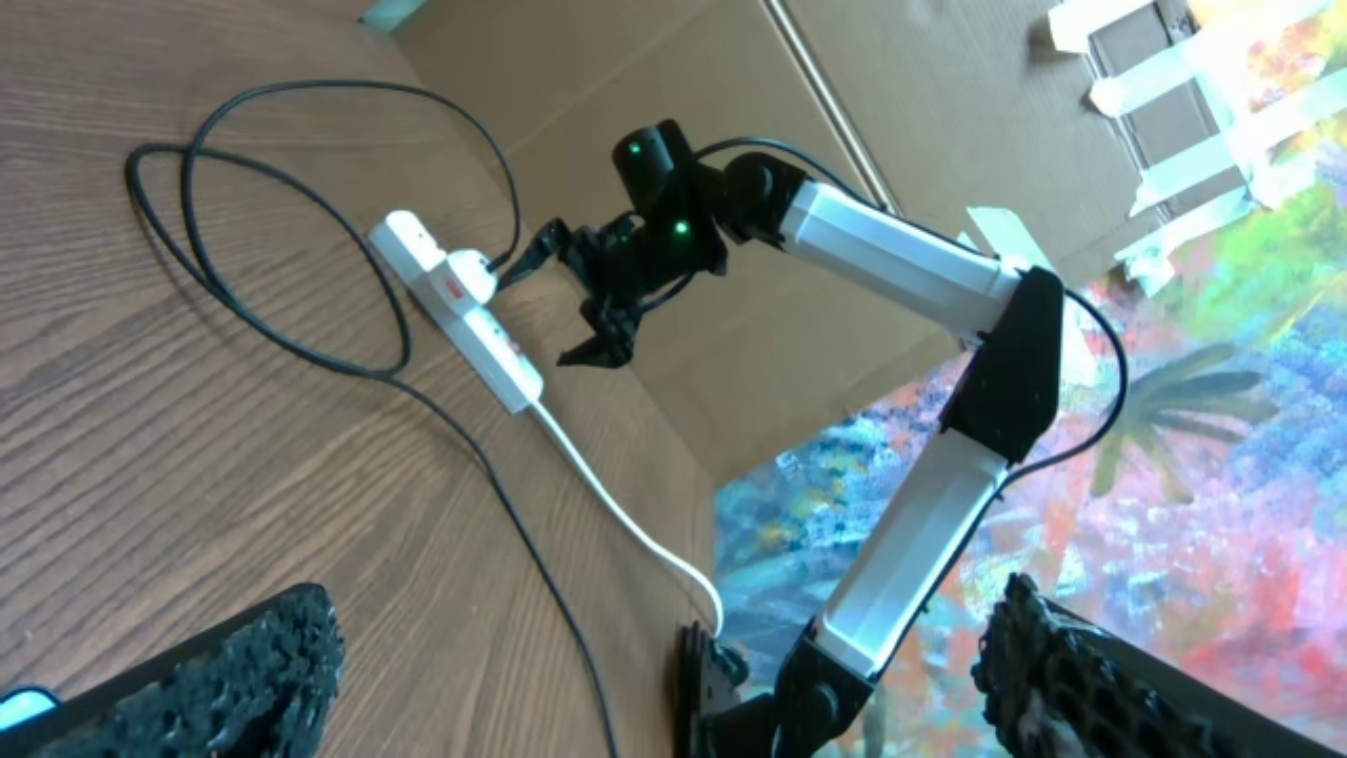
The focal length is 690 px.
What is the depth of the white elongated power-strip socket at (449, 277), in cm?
61.0
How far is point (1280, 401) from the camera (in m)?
1.010
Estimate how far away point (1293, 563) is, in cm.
110.5
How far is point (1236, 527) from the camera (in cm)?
109.2
